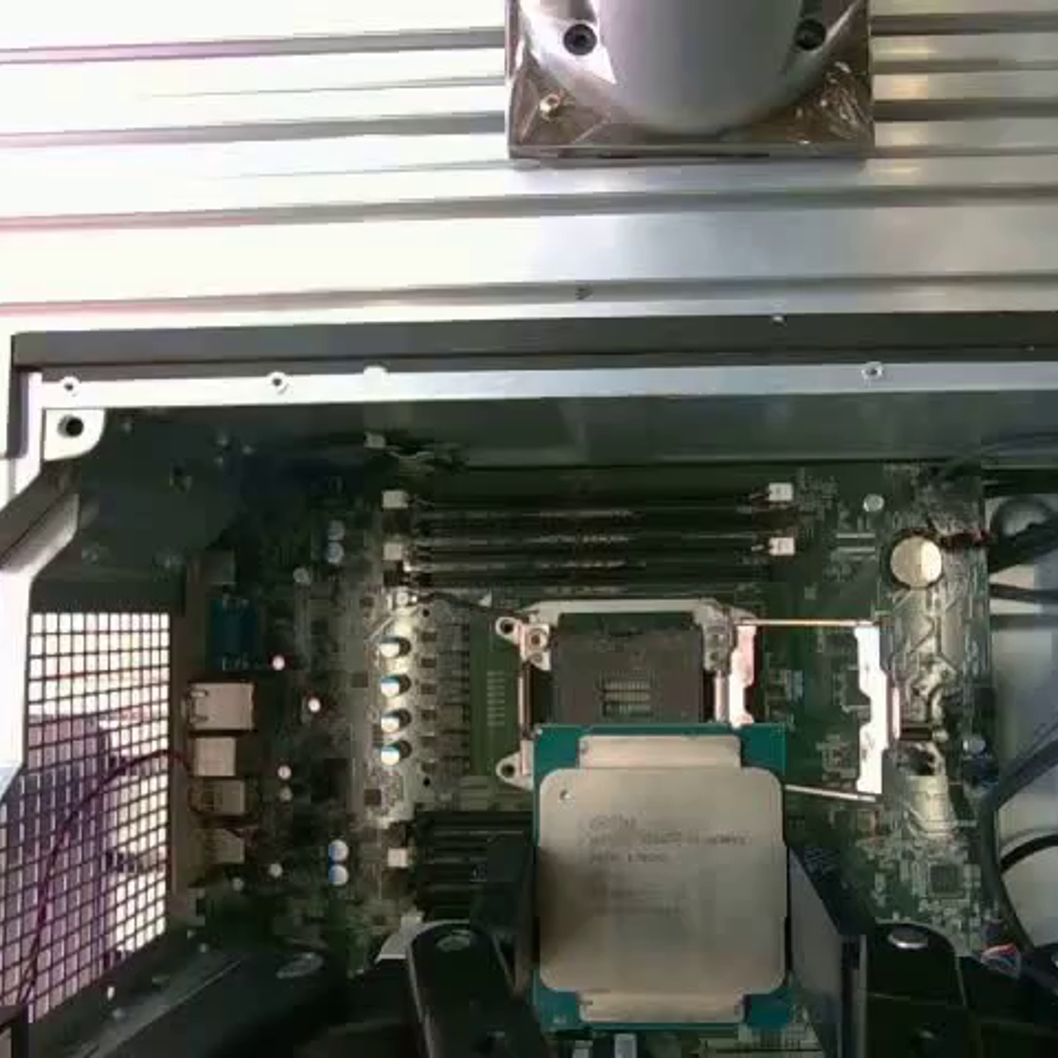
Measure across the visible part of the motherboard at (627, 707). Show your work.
Real size: about 30.1 cm
Edges: (191, 723), (988, 695)
Size in the image = sqrt((988 - 191)^2 + (723 - 695)^2) = 797 px
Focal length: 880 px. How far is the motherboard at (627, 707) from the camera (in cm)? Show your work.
Depth = focal length * real size / size in the image = 880 * 30.1 / 797 = 33.2 cm
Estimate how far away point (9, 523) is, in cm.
20.9
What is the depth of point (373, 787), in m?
0.343
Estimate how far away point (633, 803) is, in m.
0.153
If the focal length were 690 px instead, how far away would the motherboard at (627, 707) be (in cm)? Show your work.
Depth = focal length * real size / size in the image = 690 * 30.1 / 797 = 26.1 cm
